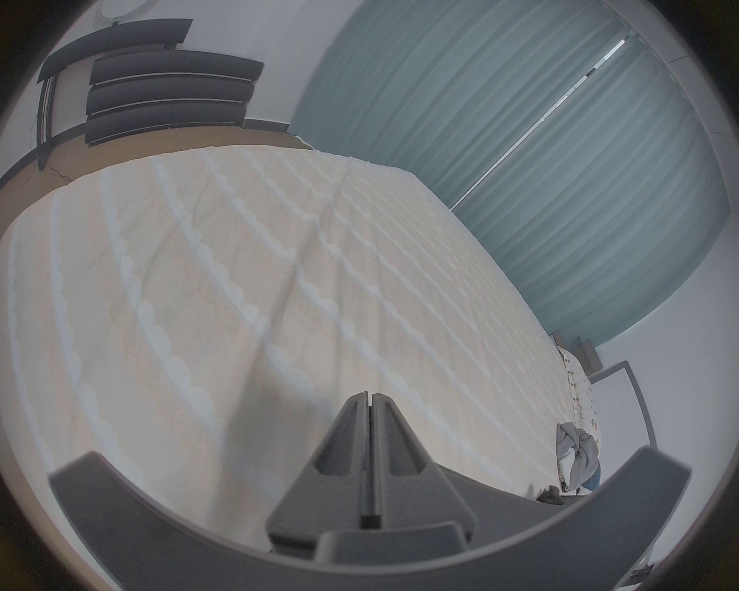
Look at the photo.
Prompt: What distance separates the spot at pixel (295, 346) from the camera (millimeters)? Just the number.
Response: 172

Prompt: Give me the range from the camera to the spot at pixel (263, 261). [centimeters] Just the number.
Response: 20.1

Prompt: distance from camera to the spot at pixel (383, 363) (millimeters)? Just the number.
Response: 218

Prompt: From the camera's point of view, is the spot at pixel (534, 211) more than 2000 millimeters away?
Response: no

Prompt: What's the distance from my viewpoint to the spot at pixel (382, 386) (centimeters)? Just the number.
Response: 20.0

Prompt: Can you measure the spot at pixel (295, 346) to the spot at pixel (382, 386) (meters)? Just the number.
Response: 0.098

